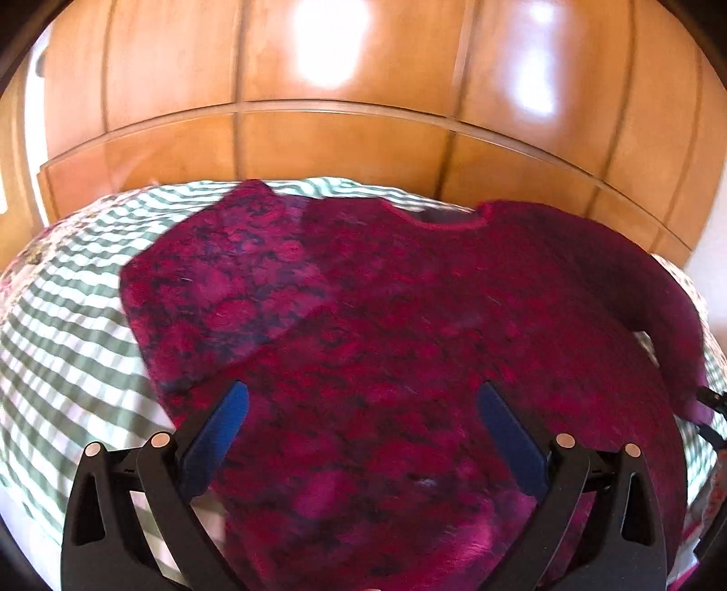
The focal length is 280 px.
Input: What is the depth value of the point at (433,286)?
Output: 243 mm
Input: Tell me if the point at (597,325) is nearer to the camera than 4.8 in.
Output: No
